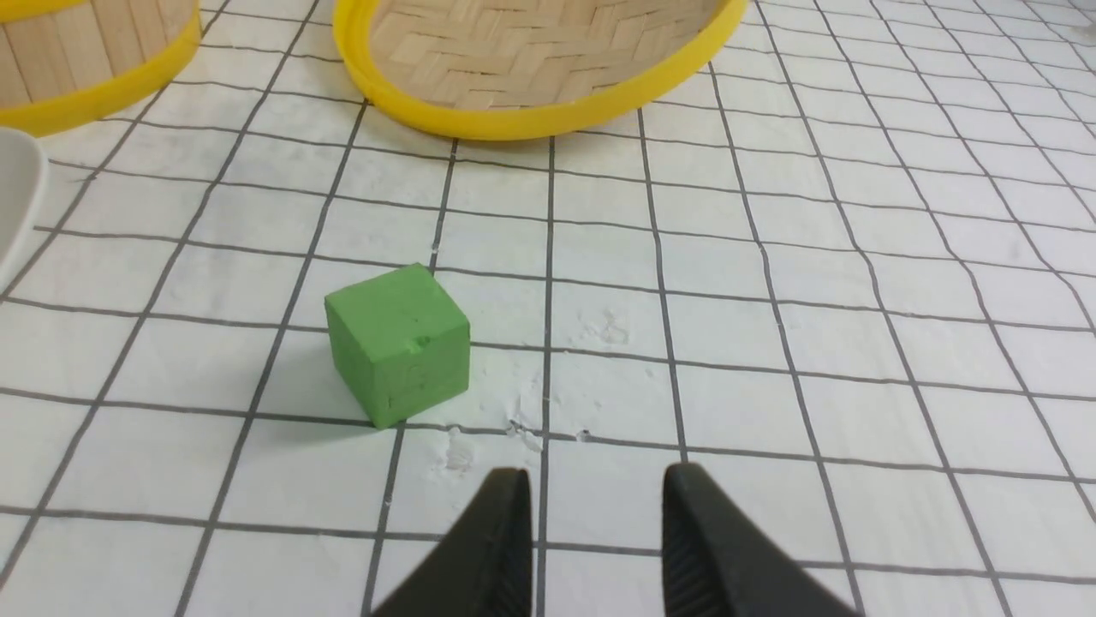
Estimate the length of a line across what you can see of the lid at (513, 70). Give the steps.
Real size ≈ 16.8 cm
Edges: (348, 70), (697, 70)
Size in pixels = 697 - 348 = 349 px
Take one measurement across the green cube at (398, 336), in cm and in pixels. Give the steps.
Real size ≈ 4.7 cm
Edges: (371, 278), (431, 407)
Size in pixels = sqrt((431 - 371)^2 + (407 - 278)^2) = 142 px
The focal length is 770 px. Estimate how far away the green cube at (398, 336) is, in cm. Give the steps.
Distance = focal length * real size / size in pixels = 770 * 4.7 / 142 = 25.5 cm
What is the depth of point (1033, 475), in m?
0.277
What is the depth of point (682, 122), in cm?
42.5
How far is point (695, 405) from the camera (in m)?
0.280
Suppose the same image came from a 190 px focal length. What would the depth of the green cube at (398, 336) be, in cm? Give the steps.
Distance = focal length * real size / size in pixels = 190 * 4.7 / 142 = 6.3 cm
